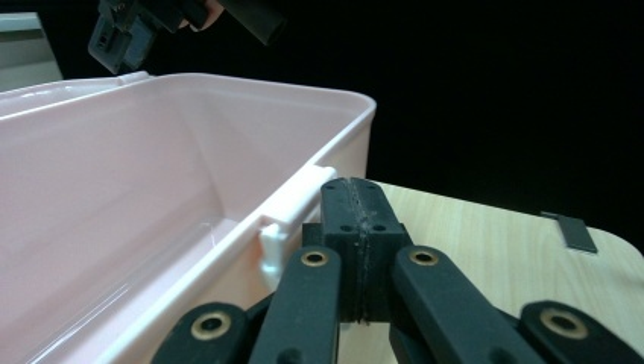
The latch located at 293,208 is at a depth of eighty-eight millimetres.
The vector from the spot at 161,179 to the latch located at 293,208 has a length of two hundred one millimetres.
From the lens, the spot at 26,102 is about two hundred eighty-five millimetres away.
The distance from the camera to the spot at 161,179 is two hundred fifty-two millimetres.
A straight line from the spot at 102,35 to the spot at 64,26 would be one thousand ninety-six millimetres long.
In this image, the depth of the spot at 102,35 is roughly two hundred forty-two millimetres.
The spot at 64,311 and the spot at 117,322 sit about thirty-seven millimetres from each other.
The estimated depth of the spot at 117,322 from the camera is two hundred six millimetres.
